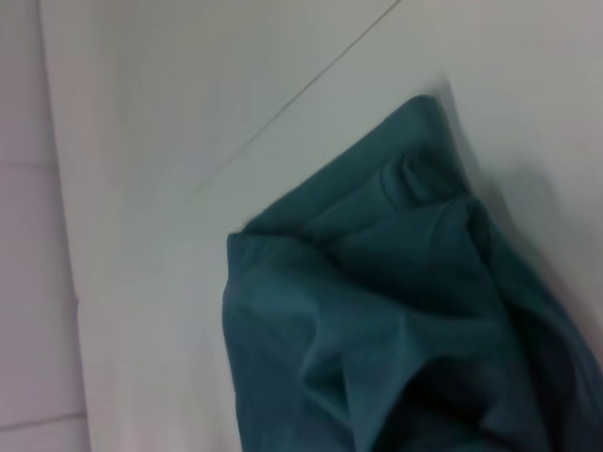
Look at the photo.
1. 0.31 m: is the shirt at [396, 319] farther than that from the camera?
No.
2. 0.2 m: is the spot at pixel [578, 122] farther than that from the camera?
Yes.
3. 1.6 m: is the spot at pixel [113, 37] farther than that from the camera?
No.
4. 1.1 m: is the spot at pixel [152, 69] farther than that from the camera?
No.
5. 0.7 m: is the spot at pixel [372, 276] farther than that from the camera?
No.
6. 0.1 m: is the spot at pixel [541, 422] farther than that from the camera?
Yes.
